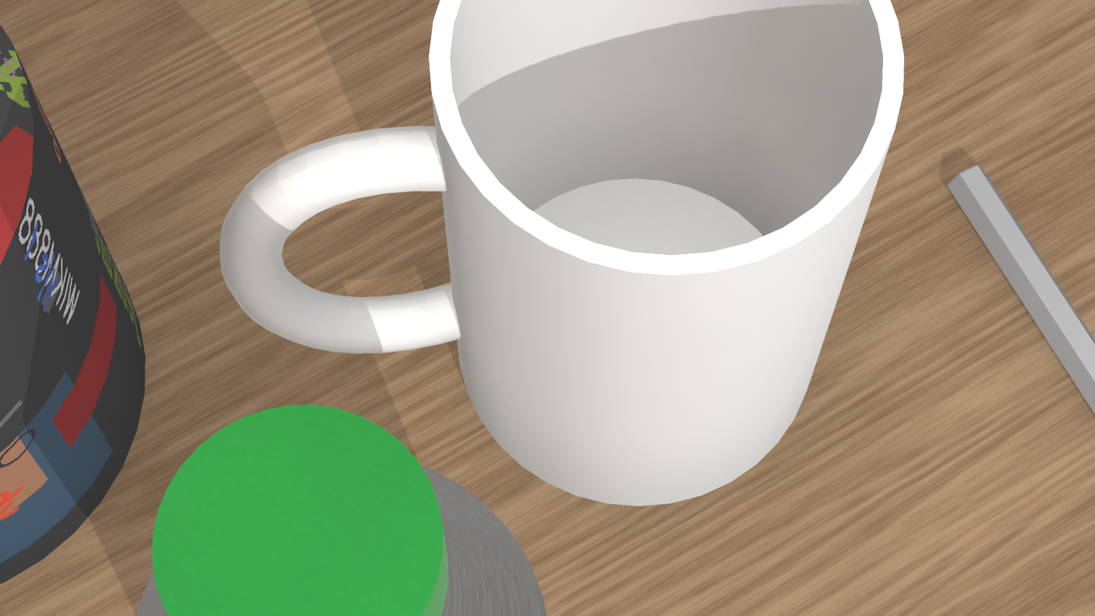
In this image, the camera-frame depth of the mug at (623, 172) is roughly 41 cm.
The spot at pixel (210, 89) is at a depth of 42 cm.
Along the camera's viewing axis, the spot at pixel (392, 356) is 40 cm out.
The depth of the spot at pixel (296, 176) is 31 cm.
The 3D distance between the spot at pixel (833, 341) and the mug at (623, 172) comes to 5 cm.
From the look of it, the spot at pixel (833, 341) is 40 cm from the camera.
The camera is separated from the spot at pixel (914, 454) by 40 cm.
